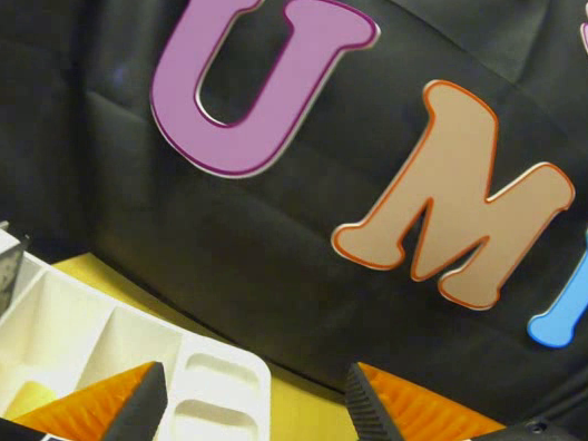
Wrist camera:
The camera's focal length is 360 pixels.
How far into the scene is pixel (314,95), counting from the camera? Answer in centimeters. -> about 37.3 centimeters
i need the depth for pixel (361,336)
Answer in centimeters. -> about 55.4 centimeters
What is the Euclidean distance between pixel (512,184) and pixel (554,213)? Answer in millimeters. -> about 115 millimeters
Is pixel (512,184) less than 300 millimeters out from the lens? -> no
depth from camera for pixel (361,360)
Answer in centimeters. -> about 57.7 centimeters
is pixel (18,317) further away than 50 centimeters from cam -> no
